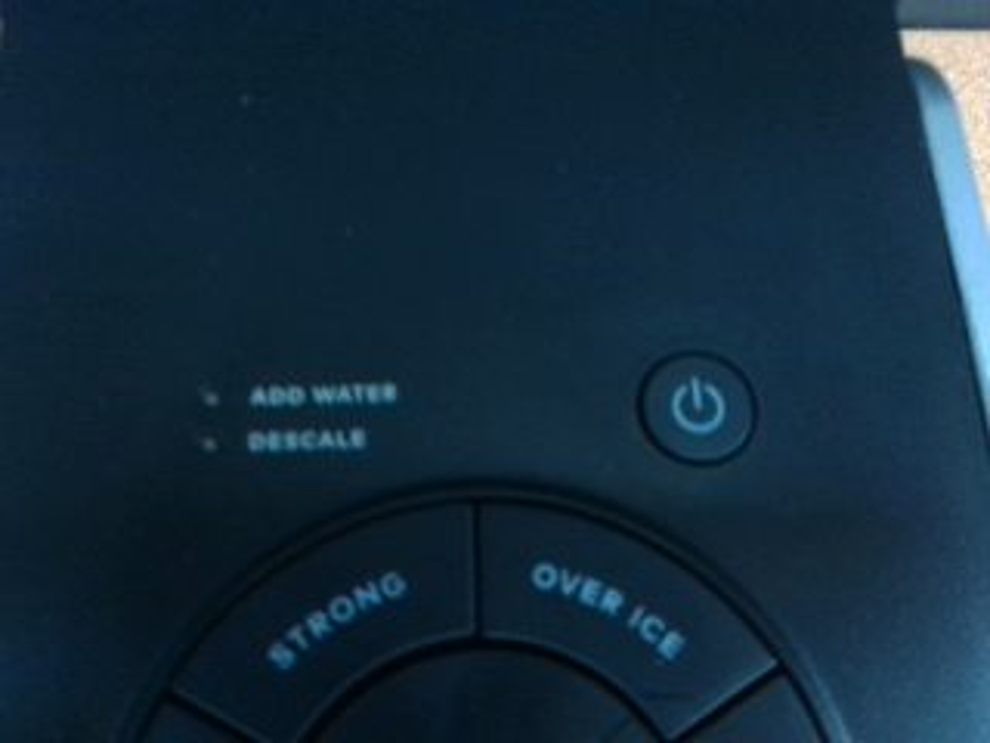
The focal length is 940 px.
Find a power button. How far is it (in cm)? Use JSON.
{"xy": [700, 410], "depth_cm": 9.9}
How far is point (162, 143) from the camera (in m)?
0.106
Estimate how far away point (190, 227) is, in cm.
10.3
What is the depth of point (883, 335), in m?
0.103
